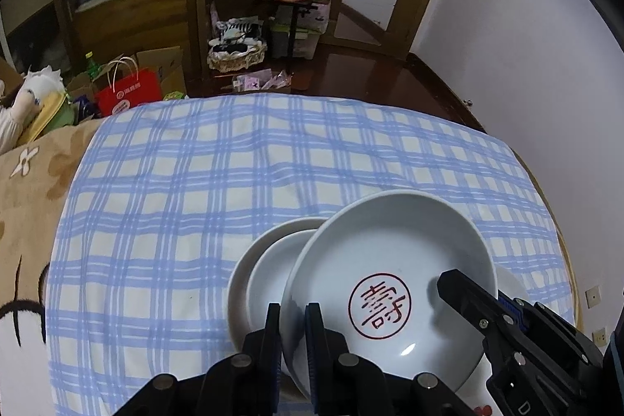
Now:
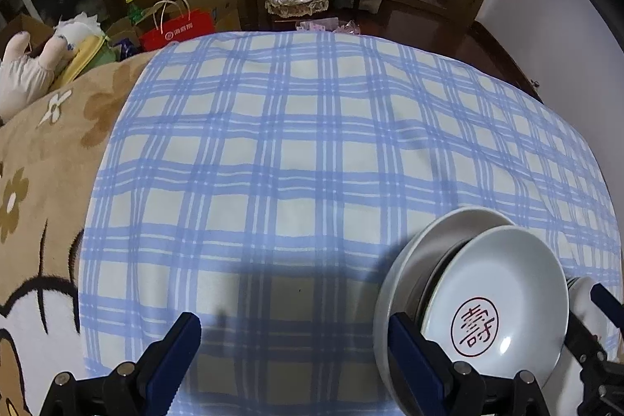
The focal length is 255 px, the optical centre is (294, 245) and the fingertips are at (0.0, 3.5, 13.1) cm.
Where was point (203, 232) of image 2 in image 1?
[128, 260]
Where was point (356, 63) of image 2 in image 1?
[246, 122]
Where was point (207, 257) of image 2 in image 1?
[130, 277]
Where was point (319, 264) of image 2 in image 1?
[203, 278]
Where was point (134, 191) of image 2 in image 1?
[84, 233]
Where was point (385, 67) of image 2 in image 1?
[268, 121]
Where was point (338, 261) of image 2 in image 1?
[216, 275]
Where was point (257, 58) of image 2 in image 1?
[174, 126]
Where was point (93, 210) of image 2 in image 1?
[56, 248]
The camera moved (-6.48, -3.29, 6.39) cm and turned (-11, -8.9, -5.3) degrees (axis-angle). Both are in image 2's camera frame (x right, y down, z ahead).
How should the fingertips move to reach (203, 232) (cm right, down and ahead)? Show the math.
In image 1: (128, 260)
Lens distortion: large, but it mostly cancels out here
Corrected for the turn = (128, 260) rotated by (11, 8.9, 5.3) degrees = (180, 199)
Shift in y = 199 - 232 = -33 px
Pixels from centre = 199 - 245 = -46 px
Depth = (focal length × move down - pixels from centre × move ahead) / shift = (255 × (-3.29) - (-46) × 6.39) / (-33) = (-838.95 - (-293.94)) / (-33) = -545.01 / (-33) = 16.5 cm
Right of the camera ≈ -6.1 cm
Down from the camera ≈ -0.9 cm
Offset = (right, down, depth) - fingertips = (-6.1, -0.9, 16.5) - (0.0, 3.5, 13.1) = (-6.1, -4.4, 3.4) cm
Is that point where the fingertips would close? no
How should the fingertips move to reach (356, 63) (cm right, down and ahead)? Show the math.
In image 1: (246, 122)
Lens distortion: too large to triangulate
Depth by eye ≈ 21.3 cm
Right of the camera ≈ 6.6 cm
Down from the camera ≈ -19.2 cm
Offset = (right, down, depth) - fingertips = (6.6, -19.2, 21.3) - (0.0, 3.5, 13.1) = (6.6, -22.7, 8.2) cm
Is that point where the fingertips would close? no
